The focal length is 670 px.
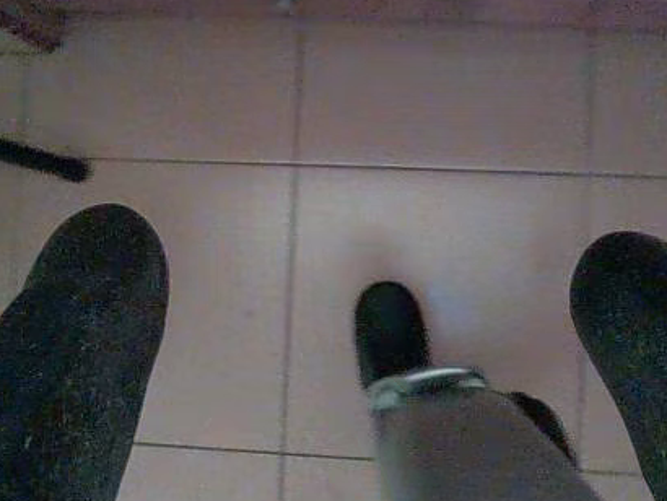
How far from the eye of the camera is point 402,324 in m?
0.652

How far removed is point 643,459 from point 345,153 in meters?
0.596

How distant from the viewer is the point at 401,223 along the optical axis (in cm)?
66.6

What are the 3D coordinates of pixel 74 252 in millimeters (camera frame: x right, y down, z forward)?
(-33, 0, 84)

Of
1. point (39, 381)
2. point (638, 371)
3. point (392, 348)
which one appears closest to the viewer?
point (39, 381)

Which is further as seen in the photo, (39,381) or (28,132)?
(28,132)

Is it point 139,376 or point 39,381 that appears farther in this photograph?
point 139,376

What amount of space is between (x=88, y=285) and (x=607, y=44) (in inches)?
26.41

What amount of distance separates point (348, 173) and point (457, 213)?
0.385ft

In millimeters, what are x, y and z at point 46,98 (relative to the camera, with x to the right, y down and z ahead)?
(-304, -162, 689)

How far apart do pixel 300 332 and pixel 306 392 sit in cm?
6.2

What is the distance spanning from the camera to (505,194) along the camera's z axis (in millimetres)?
656

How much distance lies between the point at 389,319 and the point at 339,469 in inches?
6.41

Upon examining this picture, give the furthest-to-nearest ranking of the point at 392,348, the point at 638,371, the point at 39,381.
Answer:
the point at 392,348 → the point at 638,371 → the point at 39,381

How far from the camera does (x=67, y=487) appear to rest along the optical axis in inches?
2.63

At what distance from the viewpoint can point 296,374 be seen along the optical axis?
680mm

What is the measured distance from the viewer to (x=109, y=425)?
3.05 inches

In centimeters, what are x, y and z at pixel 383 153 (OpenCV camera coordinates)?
(5.1, -9.9, 66.5)

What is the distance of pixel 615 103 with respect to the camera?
643 mm

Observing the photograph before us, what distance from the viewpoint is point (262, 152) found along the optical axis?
2.220 feet

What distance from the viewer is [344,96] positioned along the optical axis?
2.184 feet

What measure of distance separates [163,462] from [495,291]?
0.388 metres
